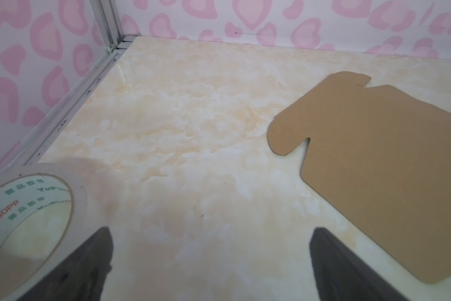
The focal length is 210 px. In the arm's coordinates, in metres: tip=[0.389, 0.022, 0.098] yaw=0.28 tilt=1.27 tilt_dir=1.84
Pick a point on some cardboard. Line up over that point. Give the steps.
Cardboard: pixel (412, 171)
Spot straight below the gripper: (207, 286)
Gap right in the picture ~ 0.221 m
Gap up in the picture ~ 0.091 m
Picture right, in the arm's axes = (cos(yaw), sin(yaw)) = (cos(0.28), sin(0.28)) = (0.961, 0.276)
Picture up, in the arm's axes = (-sin(yaw), cos(yaw)) = (-0.276, 0.961)
Move = gap right * picture right + gap up * picture up = 0.221 * (0.961, 0.276) + 0.091 * (-0.276, 0.961) = (0.187, 0.148) m
Goal = tip + move = (0.389, 0.022) + (0.187, 0.148) = (0.576, 0.170) m
Length of the move = sqrt(0.187**2 + 0.148**2) = 0.238 m
Lined up before moving (within 0.02 m)? 0.238 >= 0.02, so no
